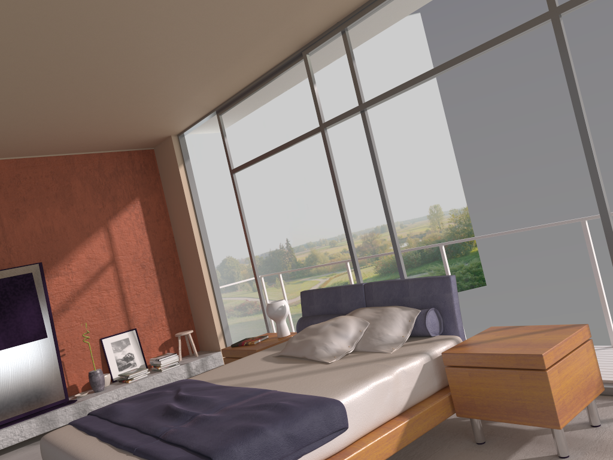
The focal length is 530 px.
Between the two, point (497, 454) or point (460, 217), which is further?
point (460, 217)

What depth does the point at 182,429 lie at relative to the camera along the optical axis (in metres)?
2.71

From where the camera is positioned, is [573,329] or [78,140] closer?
[573,329]

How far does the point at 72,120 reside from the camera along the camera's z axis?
5.44 meters

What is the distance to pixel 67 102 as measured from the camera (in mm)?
4918

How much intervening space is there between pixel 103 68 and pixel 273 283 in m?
19.8

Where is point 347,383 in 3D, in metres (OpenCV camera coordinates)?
(0.23, 0.85, 2.95)

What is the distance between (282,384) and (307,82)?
22.1m

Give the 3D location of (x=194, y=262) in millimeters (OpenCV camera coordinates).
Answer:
(-1477, 424, 7022)

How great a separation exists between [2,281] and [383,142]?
20.0 meters

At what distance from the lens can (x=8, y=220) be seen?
612cm

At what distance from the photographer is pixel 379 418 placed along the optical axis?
9.47ft

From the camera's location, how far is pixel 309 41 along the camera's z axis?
482cm

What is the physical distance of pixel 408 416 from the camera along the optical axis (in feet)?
9.73

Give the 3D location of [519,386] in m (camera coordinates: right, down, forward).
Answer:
(1.12, 0.82, 2.79)

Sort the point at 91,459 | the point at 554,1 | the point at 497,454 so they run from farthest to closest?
1. the point at 554,1
2. the point at 497,454
3. the point at 91,459

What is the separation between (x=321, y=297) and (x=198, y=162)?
20.3 meters

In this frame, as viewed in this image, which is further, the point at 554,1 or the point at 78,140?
the point at 78,140

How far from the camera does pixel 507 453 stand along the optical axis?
115 inches

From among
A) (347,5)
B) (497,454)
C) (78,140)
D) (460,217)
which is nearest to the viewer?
(497,454)

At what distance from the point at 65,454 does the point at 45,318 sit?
10.7 feet

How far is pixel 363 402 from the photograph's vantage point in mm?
2831

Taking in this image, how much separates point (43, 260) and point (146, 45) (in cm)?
337
